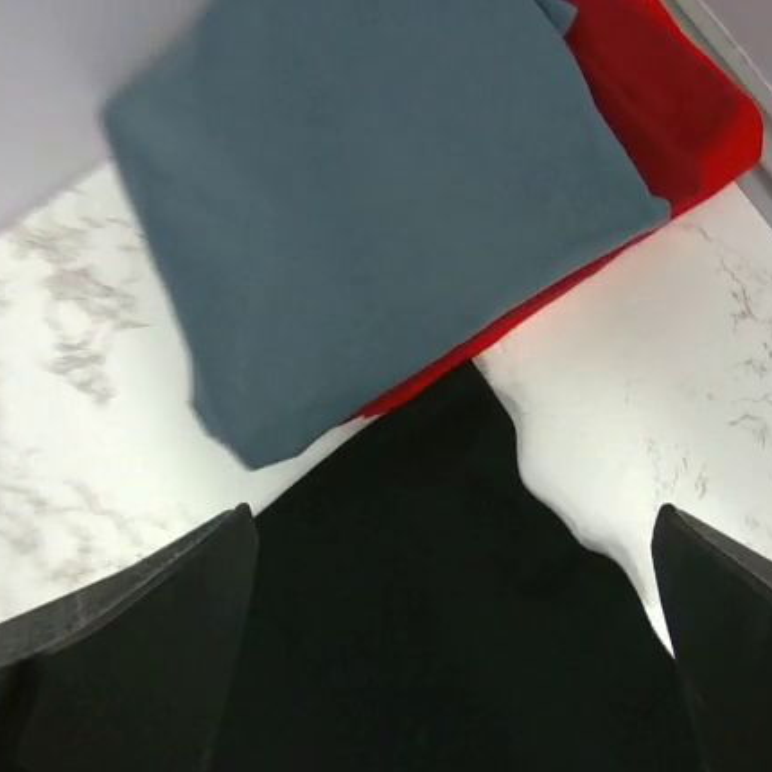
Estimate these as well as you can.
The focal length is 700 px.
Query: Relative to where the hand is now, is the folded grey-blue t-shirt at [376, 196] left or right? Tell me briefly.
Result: Left for the folded grey-blue t-shirt at [376, 196].
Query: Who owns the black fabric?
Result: Can't tell from the photo.
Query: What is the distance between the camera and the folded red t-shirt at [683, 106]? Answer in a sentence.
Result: That's 34.7 centimeters.
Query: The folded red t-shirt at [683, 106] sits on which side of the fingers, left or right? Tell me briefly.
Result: right
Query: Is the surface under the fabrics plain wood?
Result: No, it's white with grey marble-like veining.
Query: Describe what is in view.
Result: A grey-blue cloth lies partly on top of a red one, on a white surface with grey marble-like veins. A large piece of black fabric fills much of the lower part of the view. Dark gripper fingers show at the lower left and right edges.
